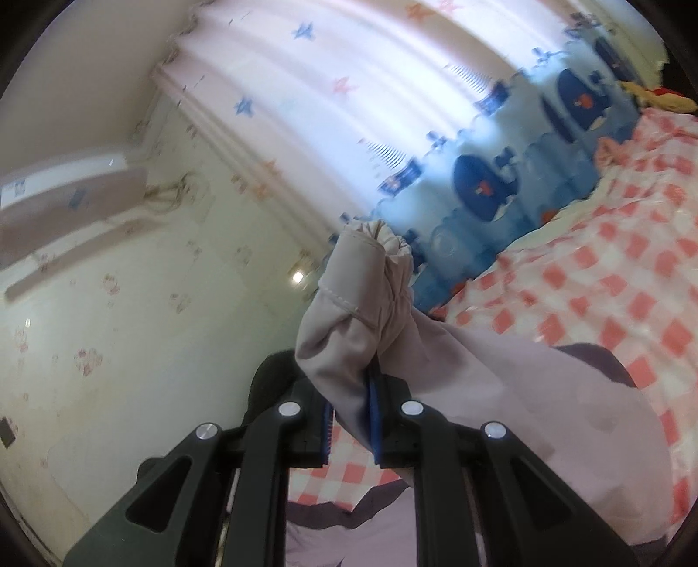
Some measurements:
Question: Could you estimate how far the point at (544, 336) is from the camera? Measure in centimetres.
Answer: It's roughly 44.5 centimetres from the lens.

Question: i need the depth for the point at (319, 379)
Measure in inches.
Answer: Somewhere near 3.4 inches.

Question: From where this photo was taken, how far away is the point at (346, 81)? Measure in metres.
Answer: 0.711 metres, roughly.

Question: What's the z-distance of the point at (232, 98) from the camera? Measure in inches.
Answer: Around 33.8 inches.

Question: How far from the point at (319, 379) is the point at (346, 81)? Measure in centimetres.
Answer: Around 97.4 centimetres.

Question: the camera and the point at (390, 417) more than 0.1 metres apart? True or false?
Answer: False

